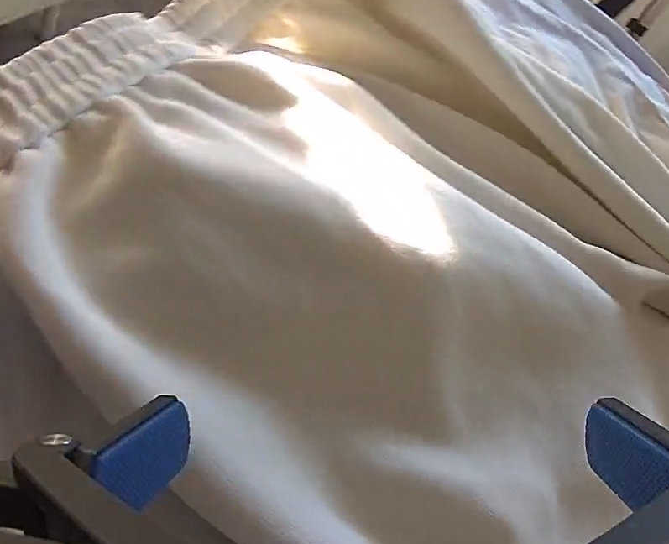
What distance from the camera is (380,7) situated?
38.1cm

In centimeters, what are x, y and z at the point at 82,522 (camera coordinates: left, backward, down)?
(3.4, -7.4, 3.3)

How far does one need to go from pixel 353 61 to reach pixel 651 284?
0.241m

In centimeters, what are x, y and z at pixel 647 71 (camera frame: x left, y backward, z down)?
(-37.5, -66.4, -24.2)

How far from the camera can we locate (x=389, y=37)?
1.255ft

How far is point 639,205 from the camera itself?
373mm

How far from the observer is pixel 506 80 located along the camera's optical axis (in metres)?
0.377

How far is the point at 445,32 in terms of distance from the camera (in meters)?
0.378

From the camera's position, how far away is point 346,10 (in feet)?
1.242

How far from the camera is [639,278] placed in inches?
14.56

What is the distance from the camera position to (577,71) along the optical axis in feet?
1.836

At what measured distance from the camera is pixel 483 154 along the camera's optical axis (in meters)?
0.372

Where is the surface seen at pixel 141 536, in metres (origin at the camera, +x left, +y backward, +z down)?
(0.025, -0.073, 0.034)
